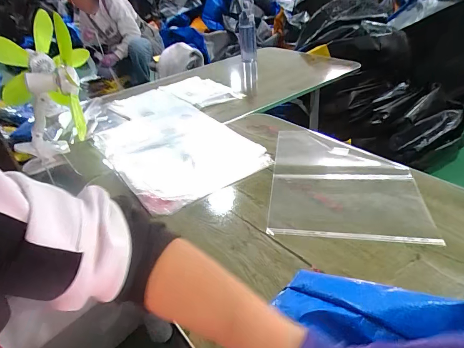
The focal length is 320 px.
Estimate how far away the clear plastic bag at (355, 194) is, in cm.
72.6
